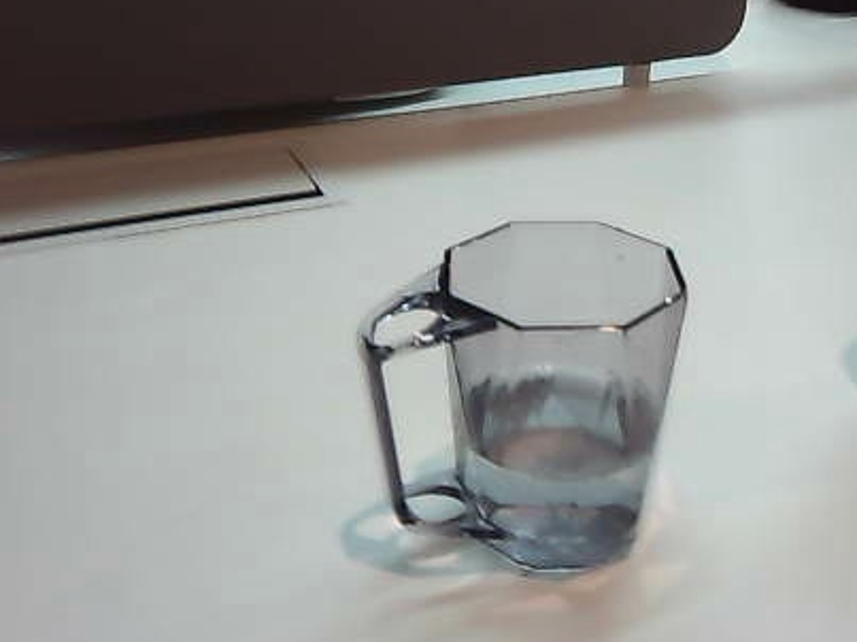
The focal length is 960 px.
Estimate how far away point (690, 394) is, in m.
0.433
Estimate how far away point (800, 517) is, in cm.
36.4
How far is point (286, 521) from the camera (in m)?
0.356
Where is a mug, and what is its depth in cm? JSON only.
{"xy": [596, 294], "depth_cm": 34.5}
